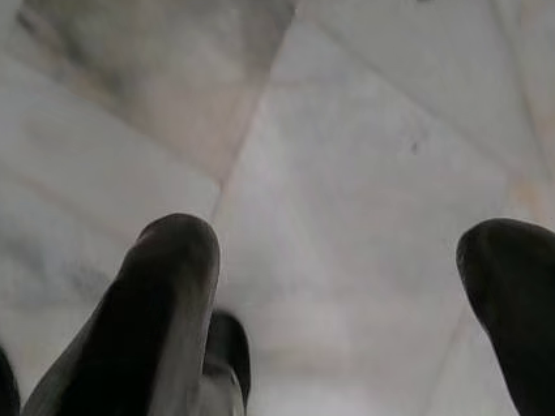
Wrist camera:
- Where along the depth axis is point 550,137, counting from the camera? Give it in millimetres. Roughly is fine. Answer in JSON.
- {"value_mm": 650}
- Depth to point 171,20, please. Give it in millimetres. Roughly is fine. Answer in JSON.
- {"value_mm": 650}
- Let me know whether point 516,157 is farther from the camera than 300 millimetres. Answer in JSON.
- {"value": true}
- What's the 3D distance point 89,253 to point 550,137? Give it in millimetres. Roughly is fine. Answer in JSON.
- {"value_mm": 577}
- How far is point 89,253 from me, looking through this camera? Give it in millimetres. Roughly is fine. Answer in JSON.
- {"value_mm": 632}
- Based on this photo, what's the distance between point 171,20 and point 516,157? Give it in millimetres. Roughly is fine. Answer in JSON.
- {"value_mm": 451}
- does point 412,91 sit further than 1000 millimetres away from the lens
Answer in JSON.
- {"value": false}
